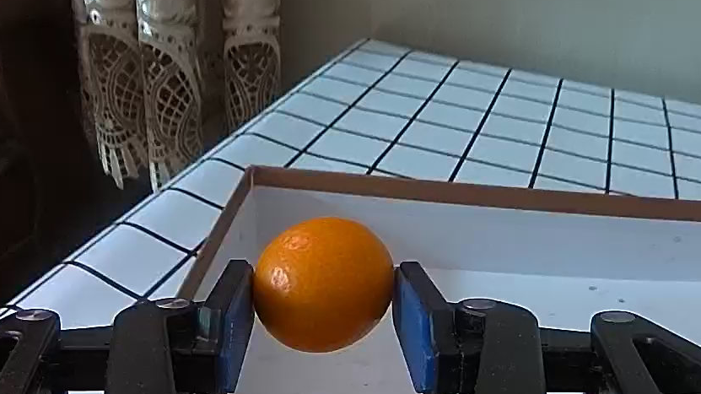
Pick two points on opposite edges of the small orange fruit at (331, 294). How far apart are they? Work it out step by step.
Physical span ≈ 2.9 cm
Endpoints: (284, 232), (362, 336)
Span in the image = √((362 - 284)² + (336 - 232)²) = 130 px
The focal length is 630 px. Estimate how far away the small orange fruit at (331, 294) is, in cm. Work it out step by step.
Depth = focal length × physical span / span in the image = 630 × 2.9 / 130 = 14.1 cm
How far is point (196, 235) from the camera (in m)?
0.32
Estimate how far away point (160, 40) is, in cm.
55.5
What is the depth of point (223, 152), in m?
0.40
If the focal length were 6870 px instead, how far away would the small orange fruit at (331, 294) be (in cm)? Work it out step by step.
Depth = focal length × physical span / span in the image = 6870 × 2.9 / 130 = 153.3 cm
